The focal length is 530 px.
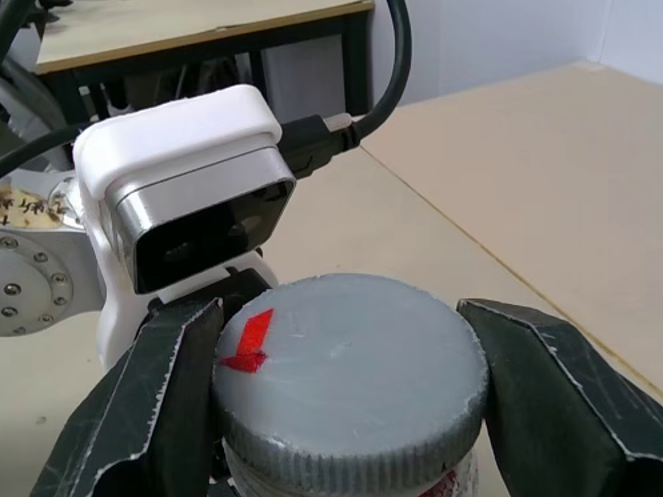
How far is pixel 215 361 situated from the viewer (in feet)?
0.293

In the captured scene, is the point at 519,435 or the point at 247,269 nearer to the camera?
the point at 519,435

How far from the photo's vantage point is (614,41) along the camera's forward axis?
709mm

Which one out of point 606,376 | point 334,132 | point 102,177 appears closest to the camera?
point 606,376

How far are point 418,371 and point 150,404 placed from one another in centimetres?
4.3

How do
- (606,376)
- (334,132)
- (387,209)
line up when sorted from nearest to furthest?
(606,376) → (334,132) → (387,209)

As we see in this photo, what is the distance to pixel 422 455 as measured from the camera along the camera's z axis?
2.93 inches

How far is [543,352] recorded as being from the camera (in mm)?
74

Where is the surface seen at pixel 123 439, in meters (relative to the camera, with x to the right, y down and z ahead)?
(-0.024, 0.022, 0.058)

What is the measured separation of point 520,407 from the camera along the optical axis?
0.079 meters

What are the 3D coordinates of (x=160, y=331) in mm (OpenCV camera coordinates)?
(-25, 12, 76)

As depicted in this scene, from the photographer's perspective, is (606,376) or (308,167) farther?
(308,167)

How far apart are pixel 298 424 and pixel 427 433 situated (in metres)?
0.019

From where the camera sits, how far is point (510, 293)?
15.09 inches

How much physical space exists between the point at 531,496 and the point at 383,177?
0.474 meters

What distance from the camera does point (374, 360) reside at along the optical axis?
0.088 m

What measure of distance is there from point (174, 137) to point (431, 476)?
3.36 inches

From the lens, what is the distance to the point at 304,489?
0.246 feet

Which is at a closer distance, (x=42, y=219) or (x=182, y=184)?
(x=182, y=184)

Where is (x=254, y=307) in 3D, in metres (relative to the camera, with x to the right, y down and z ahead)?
(-0.015, 0.011, 0.102)

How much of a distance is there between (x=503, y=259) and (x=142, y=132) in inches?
13.67

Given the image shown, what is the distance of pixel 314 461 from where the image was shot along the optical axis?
73 millimetres

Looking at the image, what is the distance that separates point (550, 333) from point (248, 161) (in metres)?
0.074
